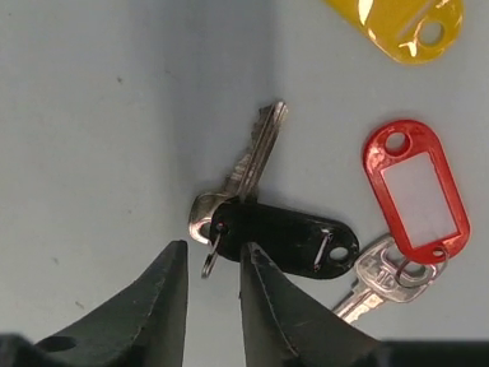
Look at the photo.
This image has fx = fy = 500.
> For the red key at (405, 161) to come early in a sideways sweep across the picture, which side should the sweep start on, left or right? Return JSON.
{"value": "right"}
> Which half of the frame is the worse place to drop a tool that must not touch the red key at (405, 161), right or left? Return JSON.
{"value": "right"}
